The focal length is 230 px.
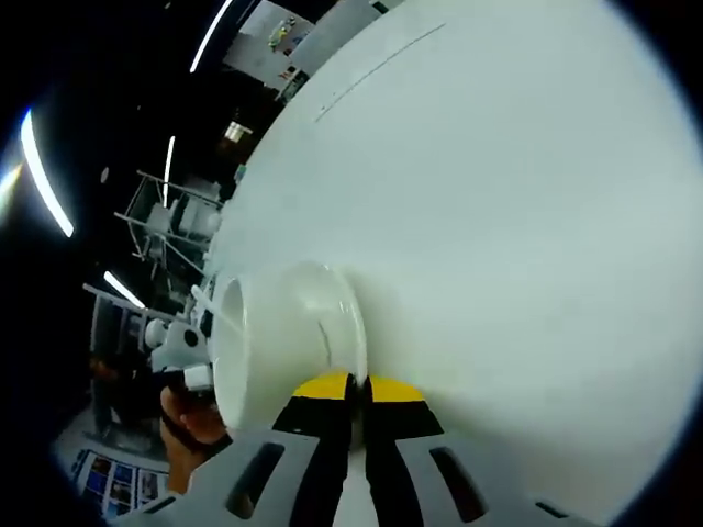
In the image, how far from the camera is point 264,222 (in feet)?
1.298

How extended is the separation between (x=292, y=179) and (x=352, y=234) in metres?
0.218

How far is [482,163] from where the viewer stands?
0.112 meters

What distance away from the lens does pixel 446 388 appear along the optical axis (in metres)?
0.095

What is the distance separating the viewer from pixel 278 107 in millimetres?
4366

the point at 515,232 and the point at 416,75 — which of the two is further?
the point at 416,75

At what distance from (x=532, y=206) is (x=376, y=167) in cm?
13.3

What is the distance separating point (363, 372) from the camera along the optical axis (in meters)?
0.112

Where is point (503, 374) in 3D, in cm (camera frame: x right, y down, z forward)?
(6.4, 4.8, 7.8)

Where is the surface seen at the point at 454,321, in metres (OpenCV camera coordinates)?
(0.048, 0.027, 0.104)

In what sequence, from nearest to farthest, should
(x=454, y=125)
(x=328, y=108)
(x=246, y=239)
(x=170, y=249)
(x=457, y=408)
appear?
(x=457, y=408) → (x=454, y=125) → (x=328, y=108) → (x=246, y=239) → (x=170, y=249)

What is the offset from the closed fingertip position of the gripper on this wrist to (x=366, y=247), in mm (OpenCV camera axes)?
(-4, -68, 40)

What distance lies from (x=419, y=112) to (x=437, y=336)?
0.584 feet

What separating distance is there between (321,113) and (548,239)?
1.398 feet

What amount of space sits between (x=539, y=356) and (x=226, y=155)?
6.009 metres

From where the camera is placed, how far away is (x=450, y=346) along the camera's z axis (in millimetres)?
101

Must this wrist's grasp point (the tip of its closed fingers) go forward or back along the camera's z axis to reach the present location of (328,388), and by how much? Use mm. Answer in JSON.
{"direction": "back", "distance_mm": 33}

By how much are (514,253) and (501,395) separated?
0.213ft

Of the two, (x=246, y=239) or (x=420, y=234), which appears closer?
(x=420, y=234)

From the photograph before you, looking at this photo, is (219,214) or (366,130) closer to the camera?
(366,130)

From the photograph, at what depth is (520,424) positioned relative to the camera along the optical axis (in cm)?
6.2

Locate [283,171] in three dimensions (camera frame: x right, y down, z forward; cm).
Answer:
(-13.9, -17.9, 40.3)

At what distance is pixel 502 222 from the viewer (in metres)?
0.097

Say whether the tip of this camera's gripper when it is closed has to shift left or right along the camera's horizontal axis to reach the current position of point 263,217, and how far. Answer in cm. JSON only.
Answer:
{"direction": "left", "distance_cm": 18.8}

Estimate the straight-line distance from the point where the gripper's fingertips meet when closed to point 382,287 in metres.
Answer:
0.045

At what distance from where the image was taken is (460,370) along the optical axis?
9.3 cm

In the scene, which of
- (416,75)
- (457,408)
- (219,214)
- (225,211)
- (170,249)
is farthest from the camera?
(219,214)
